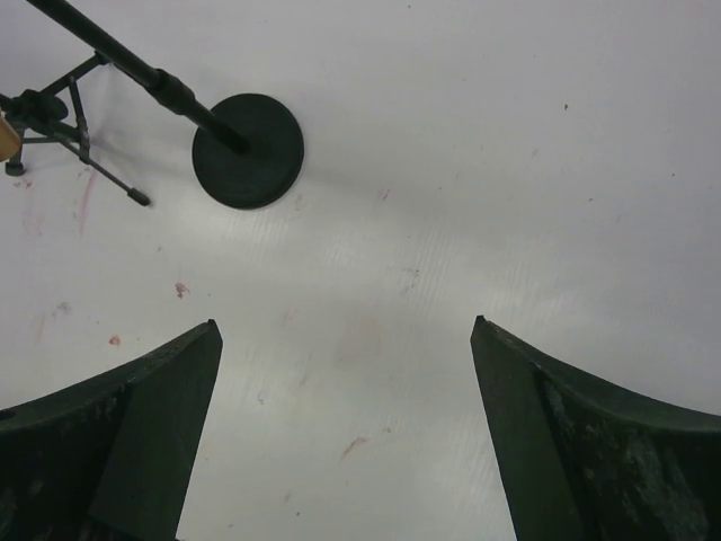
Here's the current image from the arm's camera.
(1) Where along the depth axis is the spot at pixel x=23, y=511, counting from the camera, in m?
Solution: Depth: 0.064 meters.
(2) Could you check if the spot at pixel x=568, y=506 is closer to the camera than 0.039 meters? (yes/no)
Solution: No.
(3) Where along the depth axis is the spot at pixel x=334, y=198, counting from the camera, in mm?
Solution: Roughly 428 millimeters from the viewpoint.
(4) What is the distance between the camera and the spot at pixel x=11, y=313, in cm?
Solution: It's roughly 48.9 centimeters from the lens.
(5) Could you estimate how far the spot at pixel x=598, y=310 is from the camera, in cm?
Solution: Roughly 37.8 centimeters.
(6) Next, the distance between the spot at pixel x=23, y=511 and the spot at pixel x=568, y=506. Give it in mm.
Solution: Looks like 89 millimeters.
